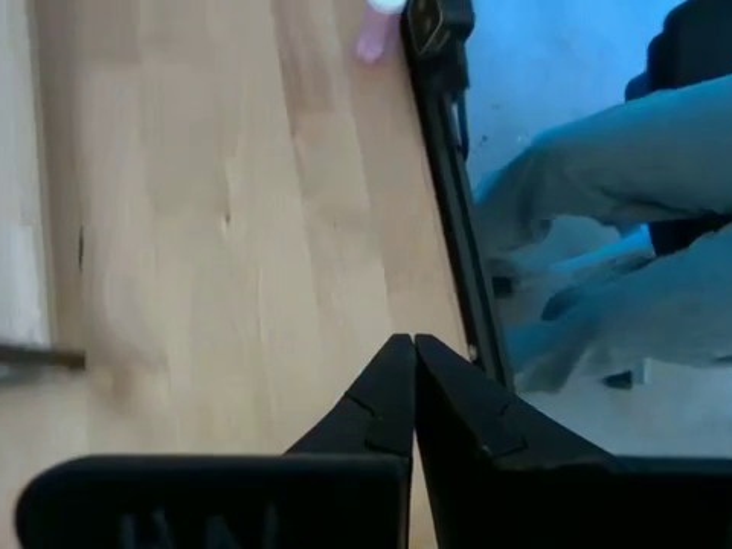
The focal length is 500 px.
How much reach is still needed along the approach axis to get level with the pink-bodied bottle located at (x=371, y=46) (millimetres)? Format: JSON
Answer:
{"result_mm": 297}
lateral delta fingertips to the pink-bodied bottle located at (x=371, y=46)
[millimetres] Format: JSON Positive means left.
Answer:
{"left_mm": 6}
Along the hand's up/down axis, how far is the pink-bodied bottle located at (x=371, y=46) from the gripper's pointing line (millimetres)? Format: JSON Positive means down.
Answer:
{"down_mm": -93}
